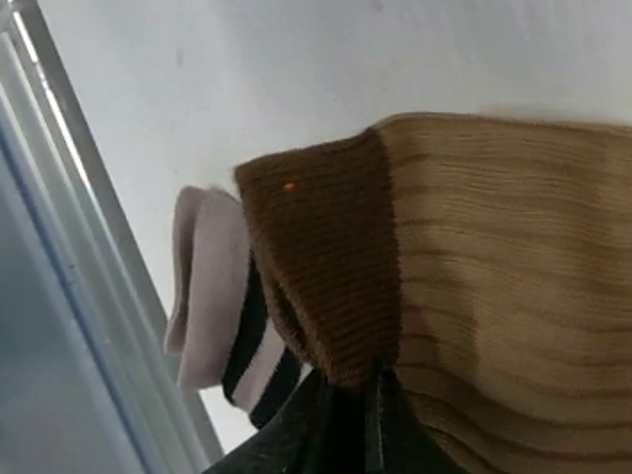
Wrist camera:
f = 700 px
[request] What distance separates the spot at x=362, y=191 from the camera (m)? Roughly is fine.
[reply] about 0.15 meters
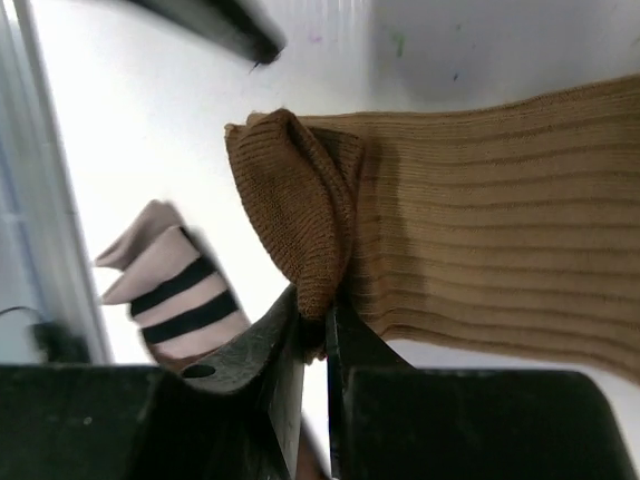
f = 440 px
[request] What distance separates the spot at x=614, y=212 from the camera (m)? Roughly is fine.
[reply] about 0.10 meters
